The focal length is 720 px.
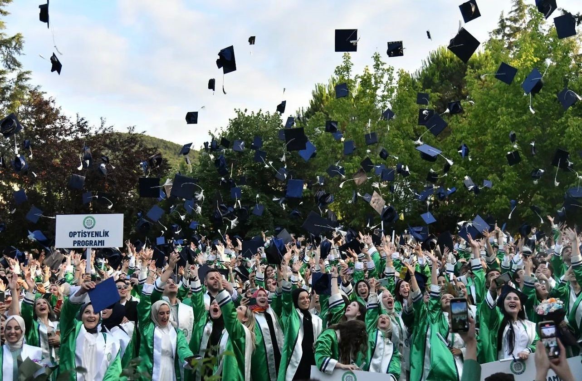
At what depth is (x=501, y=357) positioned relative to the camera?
6.31 metres

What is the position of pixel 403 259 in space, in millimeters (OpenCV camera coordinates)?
(1761, 1086, 11227)

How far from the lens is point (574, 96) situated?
1811 cm

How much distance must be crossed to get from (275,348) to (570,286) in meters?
3.12

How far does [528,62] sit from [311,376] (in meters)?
22.5

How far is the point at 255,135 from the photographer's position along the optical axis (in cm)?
3625

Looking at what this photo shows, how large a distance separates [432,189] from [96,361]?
682 inches

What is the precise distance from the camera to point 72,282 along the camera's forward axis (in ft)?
33.3

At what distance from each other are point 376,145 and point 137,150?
10.8 meters

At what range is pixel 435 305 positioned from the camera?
6.50 meters

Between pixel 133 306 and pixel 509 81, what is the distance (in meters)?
11.1

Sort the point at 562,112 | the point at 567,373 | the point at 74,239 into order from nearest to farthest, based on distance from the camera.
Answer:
the point at 567,373 < the point at 74,239 < the point at 562,112

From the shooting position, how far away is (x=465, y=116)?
31562 mm

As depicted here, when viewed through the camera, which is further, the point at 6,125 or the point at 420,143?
the point at 420,143

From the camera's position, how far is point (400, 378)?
6379 mm

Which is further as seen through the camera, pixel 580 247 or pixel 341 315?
pixel 580 247

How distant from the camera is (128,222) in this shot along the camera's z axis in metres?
30.4

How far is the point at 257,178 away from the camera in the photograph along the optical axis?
34.6 metres

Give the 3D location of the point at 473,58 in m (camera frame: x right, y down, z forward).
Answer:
(10.00, -7.22, 39.25)

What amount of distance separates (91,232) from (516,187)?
62.3 feet

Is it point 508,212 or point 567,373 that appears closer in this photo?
point 567,373

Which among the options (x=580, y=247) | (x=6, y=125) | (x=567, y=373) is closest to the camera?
(x=567, y=373)

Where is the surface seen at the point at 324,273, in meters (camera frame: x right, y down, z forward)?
(0.36, 0.90, 7.84)
